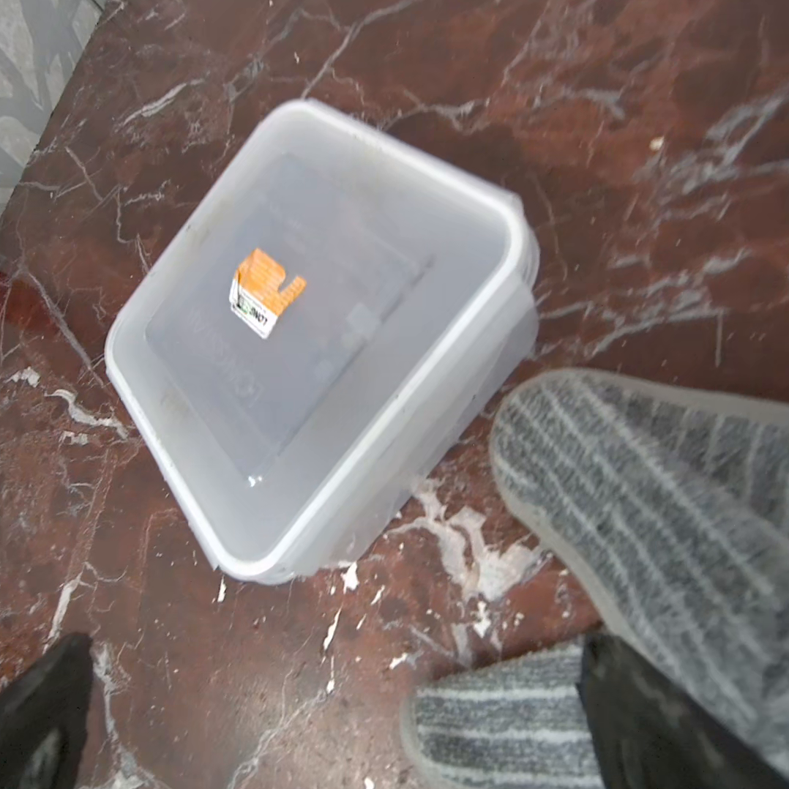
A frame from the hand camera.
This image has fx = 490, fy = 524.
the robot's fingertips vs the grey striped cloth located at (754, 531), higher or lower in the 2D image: Lower.
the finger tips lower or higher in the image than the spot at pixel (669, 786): Higher.
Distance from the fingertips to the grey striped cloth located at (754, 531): 148 millimetres.
